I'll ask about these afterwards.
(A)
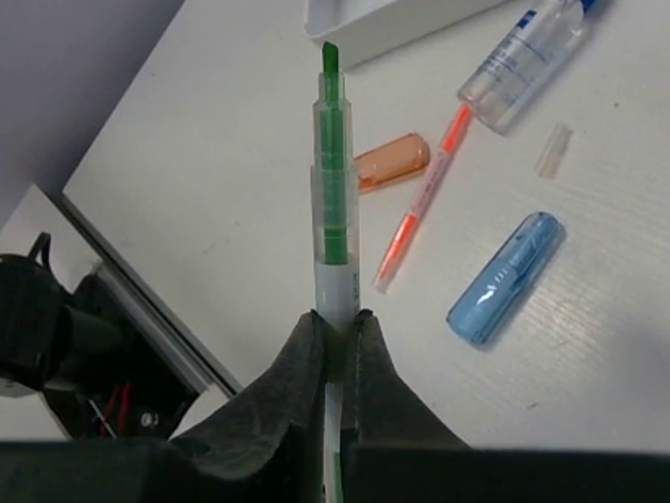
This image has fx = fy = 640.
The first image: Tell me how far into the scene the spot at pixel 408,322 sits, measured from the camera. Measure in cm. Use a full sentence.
The scene depth at the spot at pixel 408,322 is 39.3 cm.

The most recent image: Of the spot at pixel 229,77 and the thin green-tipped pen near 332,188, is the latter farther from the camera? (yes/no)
no

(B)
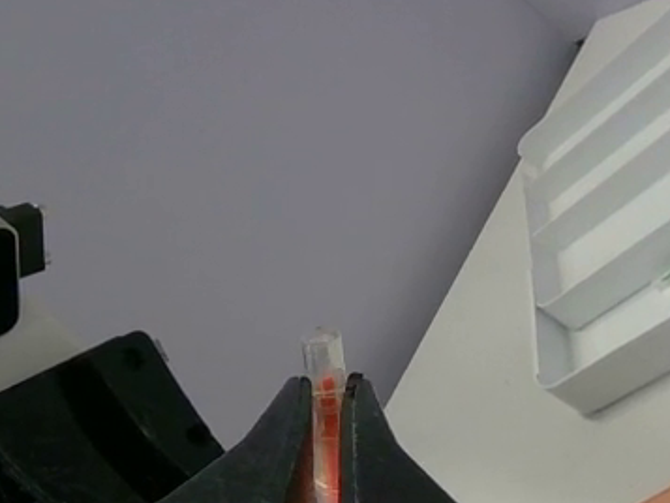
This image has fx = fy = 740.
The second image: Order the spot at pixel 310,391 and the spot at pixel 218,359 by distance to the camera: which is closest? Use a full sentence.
Between the spot at pixel 310,391 and the spot at pixel 218,359, the one more in the foreground is the spot at pixel 310,391.

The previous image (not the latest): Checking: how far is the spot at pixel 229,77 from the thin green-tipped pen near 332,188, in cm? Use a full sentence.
The real-world distance between the spot at pixel 229,77 and the thin green-tipped pen near 332,188 is approximately 49.3 cm.

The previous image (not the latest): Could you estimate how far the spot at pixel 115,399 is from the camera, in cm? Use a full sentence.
The camera sees the spot at pixel 115,399 at a depth of 50.7 cm.

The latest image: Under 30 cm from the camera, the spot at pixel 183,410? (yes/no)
yes

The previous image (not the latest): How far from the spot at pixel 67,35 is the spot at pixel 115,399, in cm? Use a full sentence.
The actual distance between the spot at pixel 115,399 and the spot at pixel 67,35 is close to 39.7 cm.

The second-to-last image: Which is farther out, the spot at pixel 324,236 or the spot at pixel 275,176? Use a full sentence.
Of the spot at pixel 324,236 and the spot at pixel 275,176, the one farther from the camera is the spot at pixel 275,176.

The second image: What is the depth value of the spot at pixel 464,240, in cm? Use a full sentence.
The spot at pixel 464,240 appears at a camera distance of 85.1 cm.

